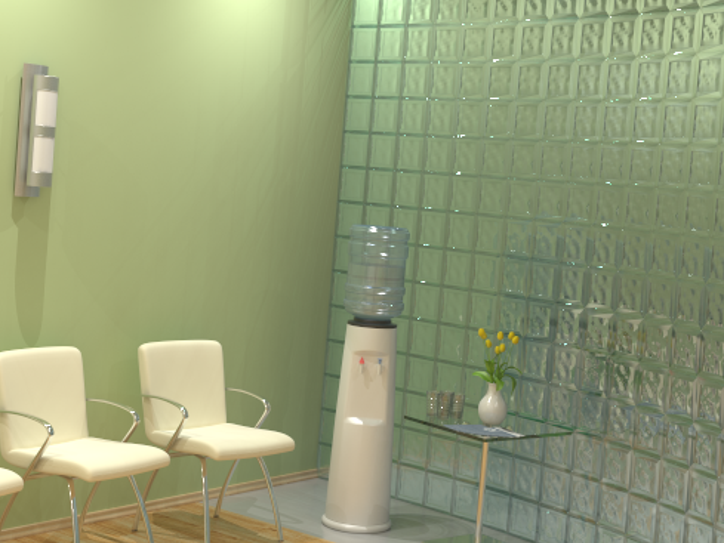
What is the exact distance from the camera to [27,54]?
226 inches

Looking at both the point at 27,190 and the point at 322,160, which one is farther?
the point at 322,160

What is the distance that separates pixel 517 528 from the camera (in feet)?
21.8

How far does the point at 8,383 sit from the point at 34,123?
1.12m

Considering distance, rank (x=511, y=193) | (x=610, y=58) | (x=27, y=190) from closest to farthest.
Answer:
1. (x=27, y=190)
2. (x=610, y=58)
3. (x=511, y=193)

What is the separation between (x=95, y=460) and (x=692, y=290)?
2.63 m

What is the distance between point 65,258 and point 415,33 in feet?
7.70

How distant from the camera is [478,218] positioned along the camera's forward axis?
684 cm

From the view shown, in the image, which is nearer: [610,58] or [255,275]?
[610,58]

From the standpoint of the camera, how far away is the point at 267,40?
6926mm

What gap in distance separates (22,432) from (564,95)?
118 inches

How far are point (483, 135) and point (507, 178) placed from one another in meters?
0.28

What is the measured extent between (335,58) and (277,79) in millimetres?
499

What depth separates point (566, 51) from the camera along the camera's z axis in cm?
642

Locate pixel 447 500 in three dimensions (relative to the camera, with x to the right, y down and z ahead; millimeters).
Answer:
(455, 1213, 6983)

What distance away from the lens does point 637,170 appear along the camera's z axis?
237 inches

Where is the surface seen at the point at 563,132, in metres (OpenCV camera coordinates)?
(0.99, -0.69, 6.43)

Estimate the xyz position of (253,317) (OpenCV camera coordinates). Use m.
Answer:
(-0.58, 0.24, 7.07)

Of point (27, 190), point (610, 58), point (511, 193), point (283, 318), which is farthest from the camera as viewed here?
point (283, 318)

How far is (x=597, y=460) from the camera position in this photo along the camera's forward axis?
6.21 metres

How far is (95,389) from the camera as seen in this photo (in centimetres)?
626

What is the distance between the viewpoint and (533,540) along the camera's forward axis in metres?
6.54

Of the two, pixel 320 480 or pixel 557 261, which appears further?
pixel 320 480
